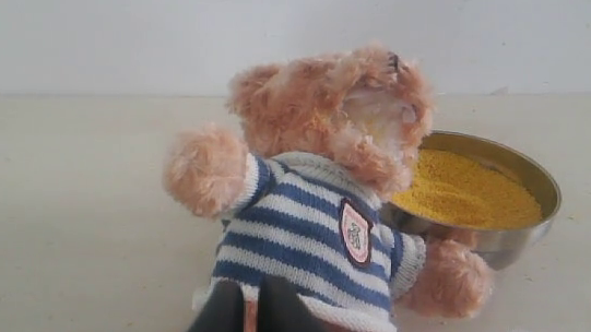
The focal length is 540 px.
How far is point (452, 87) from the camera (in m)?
0.69
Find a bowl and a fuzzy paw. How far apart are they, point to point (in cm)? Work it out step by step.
Bowl: at (500, 247), depth ≈ 35.3 cm
Fuzzy paw: at (452, 287), depth ≈ 32.5 cm
Difference across the image ≈ 4.7 cm
Depth difference = 35.3 − 32.5 = 2.8 cm
Distance = √(difference across the image² + depth difference²) = √(4.7² + 2.8²) = 5.5 cm
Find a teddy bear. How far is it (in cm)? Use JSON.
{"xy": [335, 125], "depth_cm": 32.0}
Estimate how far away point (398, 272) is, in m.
0.33
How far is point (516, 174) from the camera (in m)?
0.43
